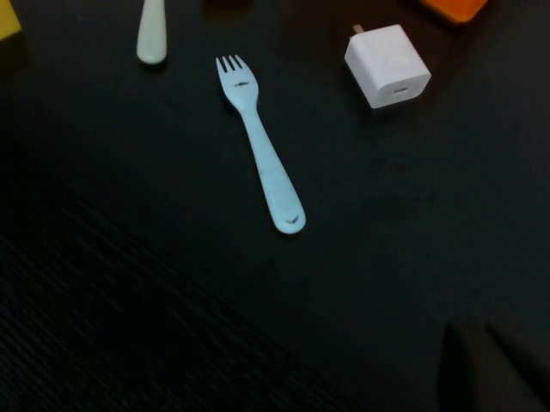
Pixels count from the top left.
In camera coordinates, the point at (284, 131) has a depth of 39 centimetres.
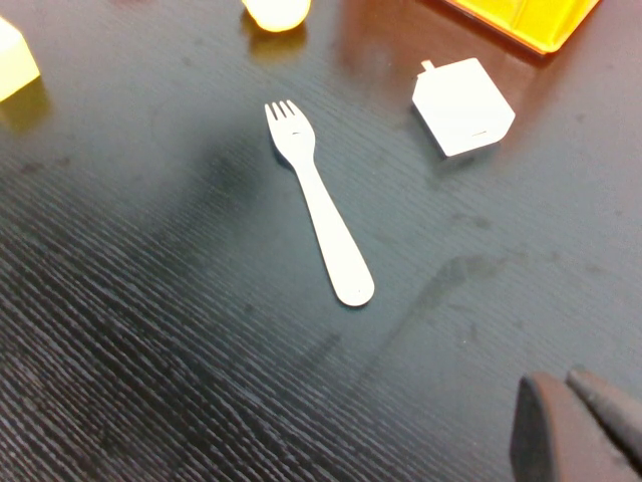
In camera coordinates, the point at (475, 103) has a depth of 40 centimetres.
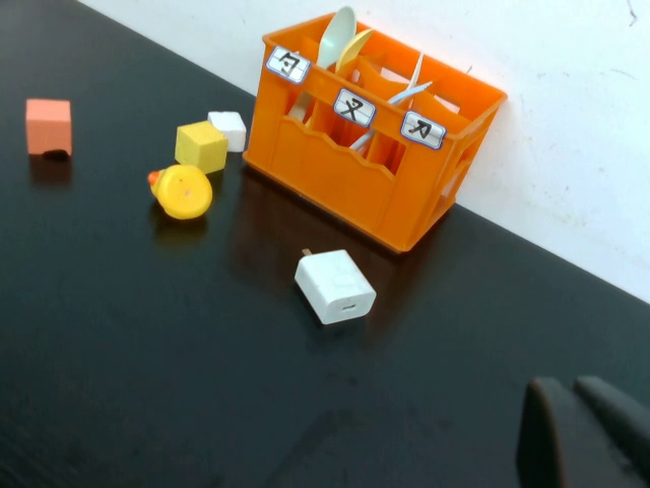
In camera coordinates, the point at (349, 34) has a depth of 57 centimetres.
